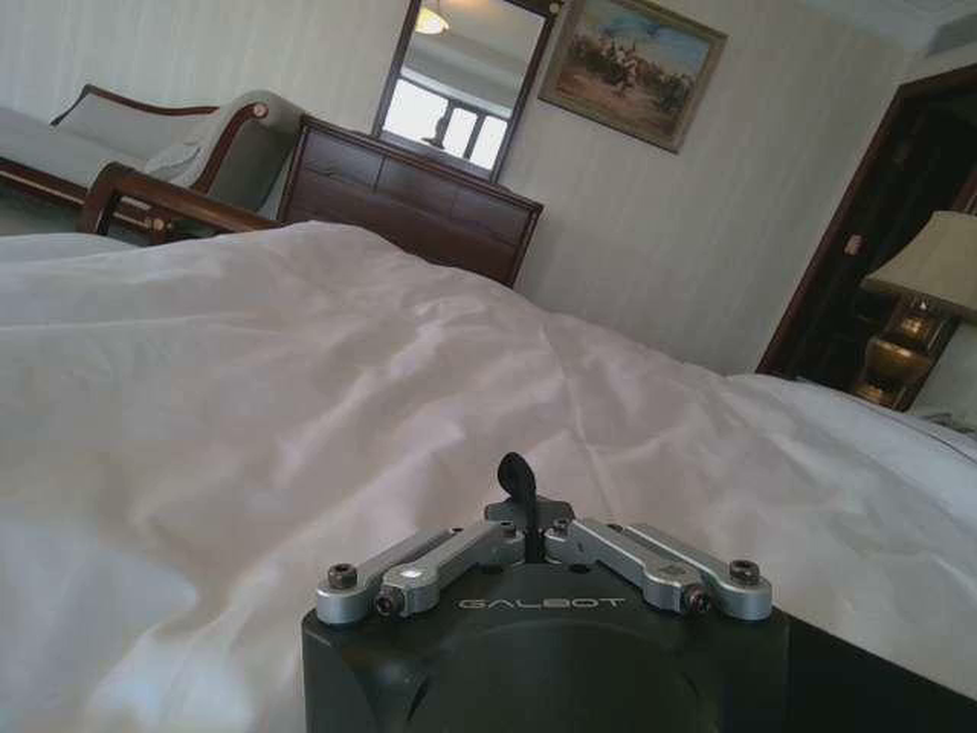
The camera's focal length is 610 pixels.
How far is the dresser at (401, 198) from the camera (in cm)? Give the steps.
Real size ≈ 112.6 cm
Endpoints: (292, 168), (530, 235)
Apparent size = √((530 − 292)² + (235 − 168)²) = 247 px
Distance from the camera = focal length × real size ÷ apparent size = 610 × 112.6 ÷ 247 = 278.1 cm
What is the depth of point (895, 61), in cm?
312.0
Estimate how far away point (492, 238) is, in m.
2.830
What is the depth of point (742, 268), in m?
3.392
